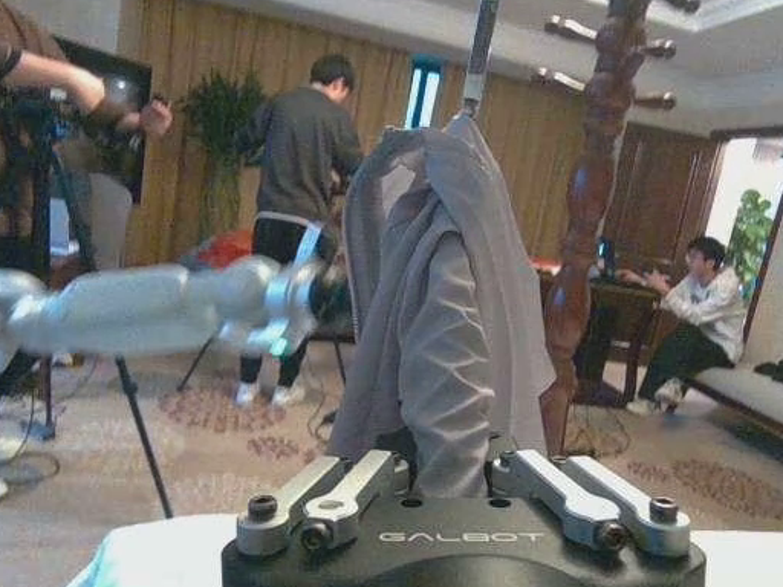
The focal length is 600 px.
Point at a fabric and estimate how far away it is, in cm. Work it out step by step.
Position in the image: (713, 308)
Edge pixels: (700, 329), (738, 281)
Span in pixels = sqrt((738 - 700)^2 + (329 - 281)^2) = 61 px
Real span ≈ 38.5 cm
Depth = focal length * real span / span in pixels = 600 * 38.5 / 61 = 378.7 cm
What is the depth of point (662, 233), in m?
5.16
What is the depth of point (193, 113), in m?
4.52
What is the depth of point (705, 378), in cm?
383.8
